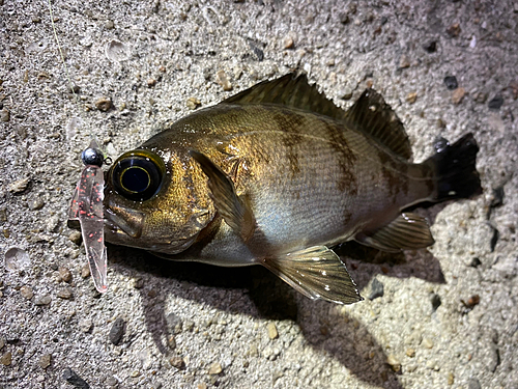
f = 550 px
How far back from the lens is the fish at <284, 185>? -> 7.0 inches
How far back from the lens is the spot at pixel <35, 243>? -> 7.4 inches
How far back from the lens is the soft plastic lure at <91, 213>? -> 6.6 inches
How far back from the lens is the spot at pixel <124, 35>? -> 8.0 inches
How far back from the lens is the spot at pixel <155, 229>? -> 6.6 inches
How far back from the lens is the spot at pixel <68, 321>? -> 7.5 inches
